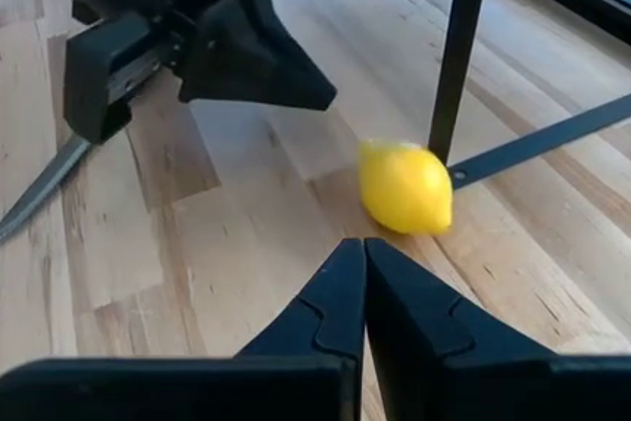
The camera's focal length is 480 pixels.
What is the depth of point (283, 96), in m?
0.264
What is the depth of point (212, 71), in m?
0.254
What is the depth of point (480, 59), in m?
0.355
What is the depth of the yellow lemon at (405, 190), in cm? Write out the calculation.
Physical span ≈ 4.5 cm
Edges: (405, 143), (405, 233)
Span in pixels = 233 - 143 = 90 px
Distance = focal length × physical span / span in pixels = 480 × 4.5 / 90 = 24.0 cm
